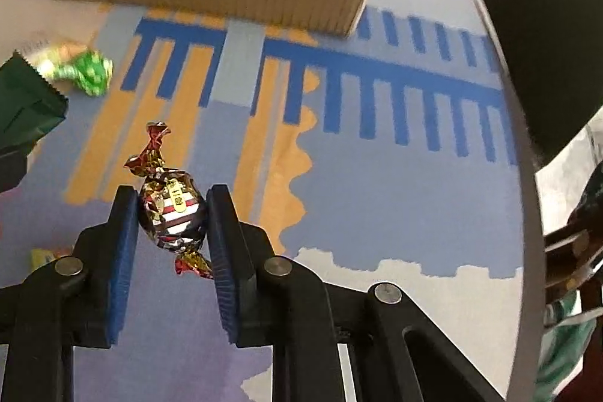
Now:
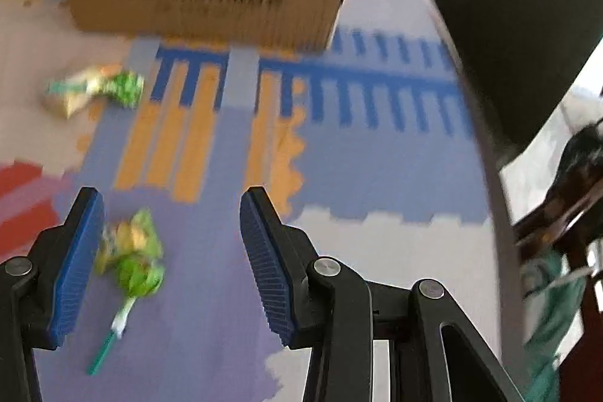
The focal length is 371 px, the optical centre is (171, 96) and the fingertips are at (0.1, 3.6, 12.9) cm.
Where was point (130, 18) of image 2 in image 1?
out of view
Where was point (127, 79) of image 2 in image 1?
[91, 60]
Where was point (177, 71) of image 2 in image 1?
[159, 52]
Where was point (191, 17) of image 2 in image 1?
out of view
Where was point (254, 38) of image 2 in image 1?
[260, 13]
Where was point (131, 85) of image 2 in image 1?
[95, 68]
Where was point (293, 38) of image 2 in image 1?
[309, 17]
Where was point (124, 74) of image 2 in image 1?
[88, 53]
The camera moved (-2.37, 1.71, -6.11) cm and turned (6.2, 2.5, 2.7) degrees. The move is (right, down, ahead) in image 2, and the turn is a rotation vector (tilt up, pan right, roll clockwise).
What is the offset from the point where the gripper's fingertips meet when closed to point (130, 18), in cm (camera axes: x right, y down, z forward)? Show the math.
Same point in image 1: out of view, so can't triangulate
Depth by eye ≈ 31.4 cm
Right of the camera ≈ -3.6 cm
Down from the camera ≈ -6.7 cm
From the fingertips = (right, down, depth) − fingertips = (-3.6, -6.7, 31.4) − (0.1, 3.6, 12.9) = (-3.7, -10.3, 18.5) cm
If I closed now, would that point be between the fingertips? no
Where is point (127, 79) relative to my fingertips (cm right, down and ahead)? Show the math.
Same point in image 1: (91, 60)
Lens distortion: small
Without the rotation = (91, 60) rotated by (-6.2, -2.5, -2.7) degrees = (74, 104)
Parallax in x = 74 − 127 = -53 px
Pixels from centre = 74 − 171 = -97 px
Depth = (focal length × move right − pixels from centre × move ahead) ÷ parallax = (371 × (-2.37) − (-97) × (-6.11)) ÷ (-53) = (-879.27 − 592.67) ÷ (-53) = -1471.94 ÷ (-53) = 27.8 cm
Right of the camera = (x − centre x) × depth ÷ focal length = (127 − 171) × 27.8 ÷ 371 = -3.3 cm
Down from the camera = (y − centre y) × depth ÷ focal length = (79 − 96) × 27.8 ÷ 371 = -1.3 cm
From the fingertips = (right, down, depth) − fingertips = (-3.3, -1.3, 27.8) − (0.1, 3.6, 12.9) = (-3.4, -4.9, 14.9) cm
If I closed now, would that point be between the fingertips? no
